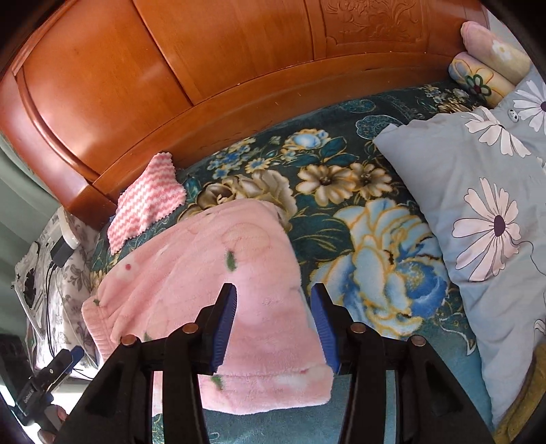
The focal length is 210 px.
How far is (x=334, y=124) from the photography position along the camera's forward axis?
0.373 m

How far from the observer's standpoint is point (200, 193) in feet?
1.218

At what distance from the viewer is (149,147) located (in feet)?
1.126

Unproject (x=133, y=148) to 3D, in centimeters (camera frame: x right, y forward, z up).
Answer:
(-27.8, 32.7, 17.3)

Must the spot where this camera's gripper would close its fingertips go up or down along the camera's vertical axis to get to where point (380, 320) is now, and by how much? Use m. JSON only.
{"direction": "down", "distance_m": 0.068}

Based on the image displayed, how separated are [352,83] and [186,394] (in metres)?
0.561

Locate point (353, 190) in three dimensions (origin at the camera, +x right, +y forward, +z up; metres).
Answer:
(0.124, 0.298, 0.068)

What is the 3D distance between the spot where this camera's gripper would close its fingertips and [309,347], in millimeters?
49

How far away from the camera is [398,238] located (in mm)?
252

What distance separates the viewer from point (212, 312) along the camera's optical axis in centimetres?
9.0

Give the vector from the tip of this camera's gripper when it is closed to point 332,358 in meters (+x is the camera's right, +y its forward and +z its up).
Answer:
(0.022, -0.062, -0.010)

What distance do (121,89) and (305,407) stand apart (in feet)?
1.794

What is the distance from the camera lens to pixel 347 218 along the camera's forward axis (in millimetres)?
283

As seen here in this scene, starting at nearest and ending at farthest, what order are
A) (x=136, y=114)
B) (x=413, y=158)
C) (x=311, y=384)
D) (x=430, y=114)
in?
1. (x=311, y=384)
2. (x=413, y=158)
3. (x=136, y=114)
4. (x=430, y=114)

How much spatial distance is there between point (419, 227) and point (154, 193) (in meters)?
0.452

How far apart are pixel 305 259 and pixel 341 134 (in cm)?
25.8

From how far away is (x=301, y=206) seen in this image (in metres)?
0.308

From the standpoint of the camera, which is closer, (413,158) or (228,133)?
(413,158)

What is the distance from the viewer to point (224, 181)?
0.371 metres

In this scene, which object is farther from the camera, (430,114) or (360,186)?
(430,114)

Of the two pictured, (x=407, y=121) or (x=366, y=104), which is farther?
(x=366, y=104)

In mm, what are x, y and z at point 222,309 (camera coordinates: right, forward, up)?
(-23, 93, -35)

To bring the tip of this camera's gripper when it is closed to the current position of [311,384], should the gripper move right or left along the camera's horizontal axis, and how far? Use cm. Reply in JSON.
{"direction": "right", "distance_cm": 2.7}

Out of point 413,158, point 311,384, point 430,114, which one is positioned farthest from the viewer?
point 430,114

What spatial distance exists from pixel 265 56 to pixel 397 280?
1.396 ft

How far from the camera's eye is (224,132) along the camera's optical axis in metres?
0.392

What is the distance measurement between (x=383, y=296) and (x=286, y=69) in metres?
0.424
